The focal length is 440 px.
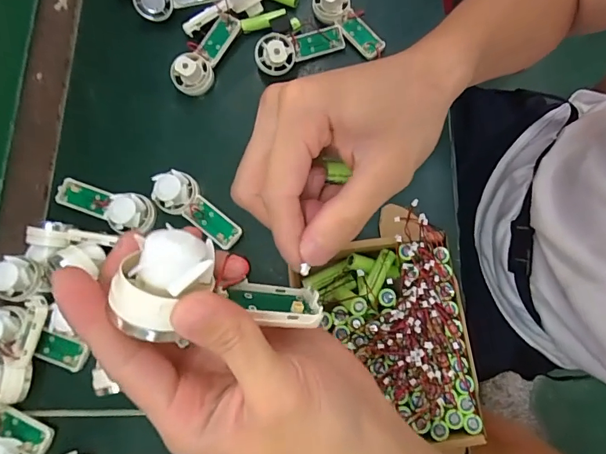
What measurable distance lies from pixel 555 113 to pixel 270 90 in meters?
0.452

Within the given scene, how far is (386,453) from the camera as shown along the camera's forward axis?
206 mm

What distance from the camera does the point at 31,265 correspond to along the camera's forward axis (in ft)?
1.297

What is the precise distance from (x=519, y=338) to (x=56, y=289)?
0.501 meters

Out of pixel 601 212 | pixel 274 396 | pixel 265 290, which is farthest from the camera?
pixel 601 212

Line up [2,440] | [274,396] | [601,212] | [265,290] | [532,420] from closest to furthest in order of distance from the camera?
[274,396], [265,290], [601,212], [2,440], [532,420]

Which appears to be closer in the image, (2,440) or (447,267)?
(447,267)

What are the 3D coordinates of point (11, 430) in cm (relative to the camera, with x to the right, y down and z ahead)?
(-23.8, 16.7, 40.1)

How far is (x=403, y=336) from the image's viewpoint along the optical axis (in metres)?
0.341

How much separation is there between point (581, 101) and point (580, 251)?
24.9 centimetres

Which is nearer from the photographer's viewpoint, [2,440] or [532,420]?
[2,440]

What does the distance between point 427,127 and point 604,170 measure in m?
0.251

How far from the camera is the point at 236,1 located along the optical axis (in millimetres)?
439

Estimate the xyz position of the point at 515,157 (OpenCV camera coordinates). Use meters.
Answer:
(0.262, -0.086, 0.513)

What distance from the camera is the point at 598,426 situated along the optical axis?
1.065m

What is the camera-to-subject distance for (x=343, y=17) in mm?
446

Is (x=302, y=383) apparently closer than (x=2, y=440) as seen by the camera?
Yes

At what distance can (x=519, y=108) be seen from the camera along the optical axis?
0.512 meters

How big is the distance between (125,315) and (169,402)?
42 millimetres

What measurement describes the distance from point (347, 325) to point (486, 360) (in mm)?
255

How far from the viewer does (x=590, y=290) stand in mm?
345

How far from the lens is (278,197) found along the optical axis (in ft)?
0.635

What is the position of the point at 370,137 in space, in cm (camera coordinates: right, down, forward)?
(3.1, -4.1, 19.4)
